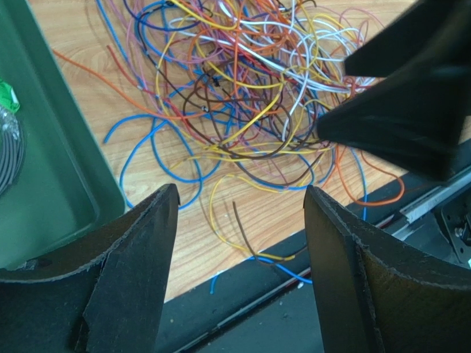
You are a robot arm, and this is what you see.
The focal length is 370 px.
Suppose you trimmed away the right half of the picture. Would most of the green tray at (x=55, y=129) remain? yes
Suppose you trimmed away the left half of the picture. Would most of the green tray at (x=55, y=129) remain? no
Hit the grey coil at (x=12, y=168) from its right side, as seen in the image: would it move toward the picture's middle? no
